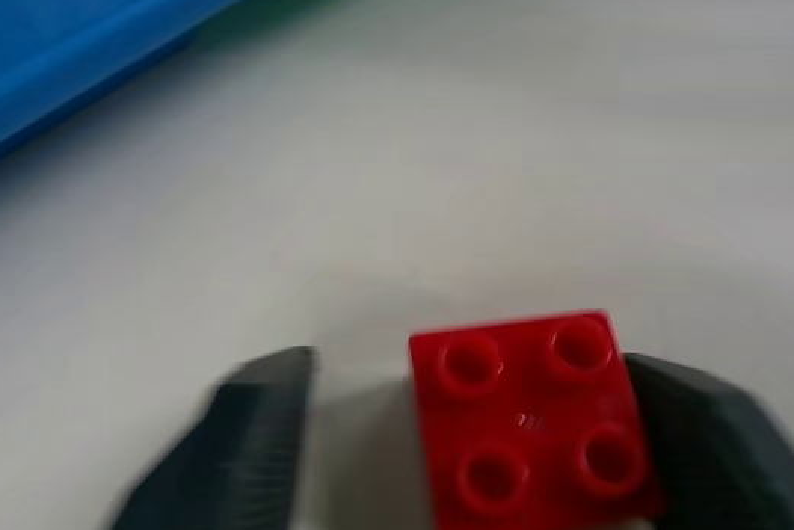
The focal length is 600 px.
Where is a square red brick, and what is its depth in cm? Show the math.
Pixel: (530, 428)
Opposite edges: (422, 445), (638, 411)
Apparent size = √((638 - 422)² + (445 - 411)²) = 219 px
Physical size ≈ 3.2 cm
Depth = focal length · physical size / apparent size = 600 · 3.2 / 219 = 8.8 cm
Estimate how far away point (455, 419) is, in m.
0.087
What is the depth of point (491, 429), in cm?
8.7
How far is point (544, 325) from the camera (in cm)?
9.2
